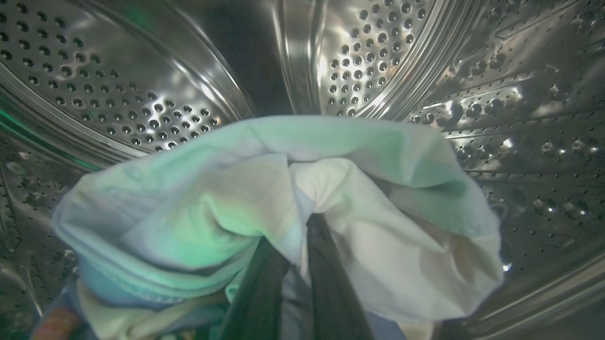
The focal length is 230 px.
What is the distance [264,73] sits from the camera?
0.240 metres

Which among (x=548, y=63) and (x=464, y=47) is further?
(x=464, y=47)

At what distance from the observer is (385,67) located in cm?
25.9

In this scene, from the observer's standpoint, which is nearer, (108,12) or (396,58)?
(108,12)

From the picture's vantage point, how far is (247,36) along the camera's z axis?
0.215 meters

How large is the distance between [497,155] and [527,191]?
3.7 cm

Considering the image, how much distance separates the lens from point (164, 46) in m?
0.213

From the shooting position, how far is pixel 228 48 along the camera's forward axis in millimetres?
220

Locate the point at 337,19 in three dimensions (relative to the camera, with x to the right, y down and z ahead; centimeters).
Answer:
(3.7, -14.4, 23.0)

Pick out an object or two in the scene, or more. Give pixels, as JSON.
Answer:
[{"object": "clothes", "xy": [265, 198]}]

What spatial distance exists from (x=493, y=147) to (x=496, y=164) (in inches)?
0.60

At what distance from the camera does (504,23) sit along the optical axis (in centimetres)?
18.8

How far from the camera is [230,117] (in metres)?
0.263

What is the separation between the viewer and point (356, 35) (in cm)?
24.1

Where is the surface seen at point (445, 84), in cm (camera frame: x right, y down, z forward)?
(15.1, -8.3, 23.9)

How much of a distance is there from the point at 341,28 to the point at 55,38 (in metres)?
0.263

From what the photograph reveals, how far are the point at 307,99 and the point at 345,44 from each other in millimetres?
70

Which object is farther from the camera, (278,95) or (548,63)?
(278,95)
